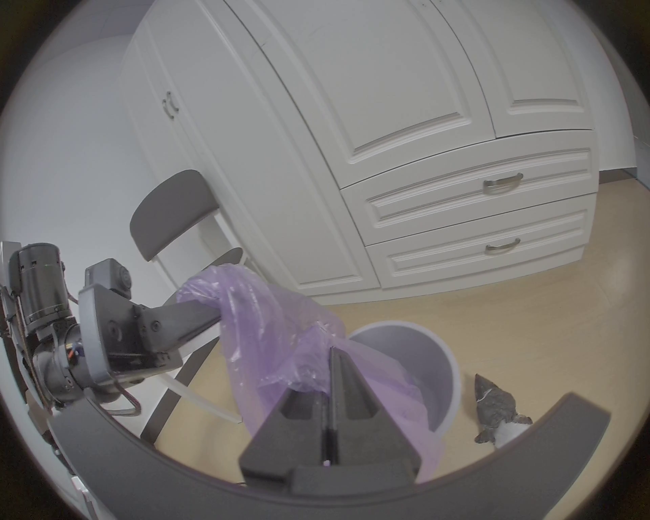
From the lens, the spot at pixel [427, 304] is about 54.1 cm away.
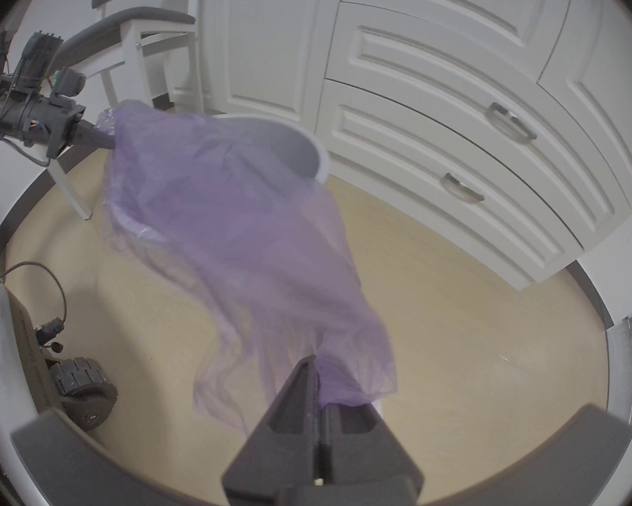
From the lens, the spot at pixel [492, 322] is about 38.2 cm away.
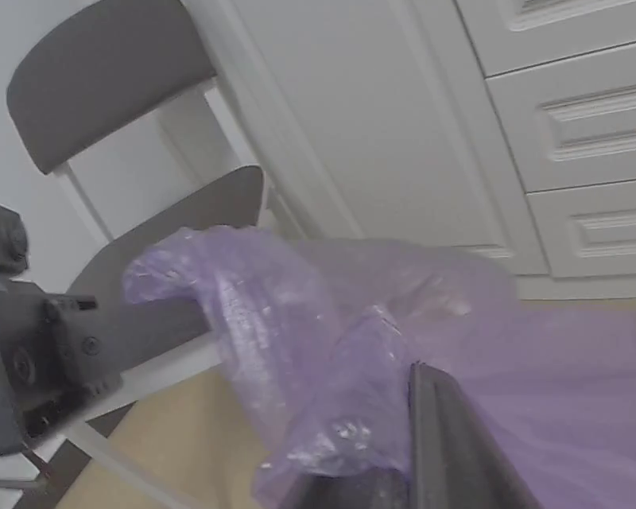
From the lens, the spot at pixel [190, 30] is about 59.8 cm away.
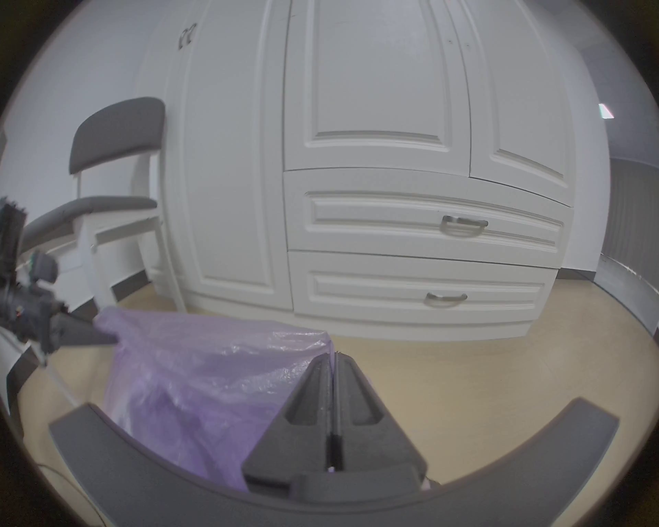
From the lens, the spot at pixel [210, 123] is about 33.5 cm away.
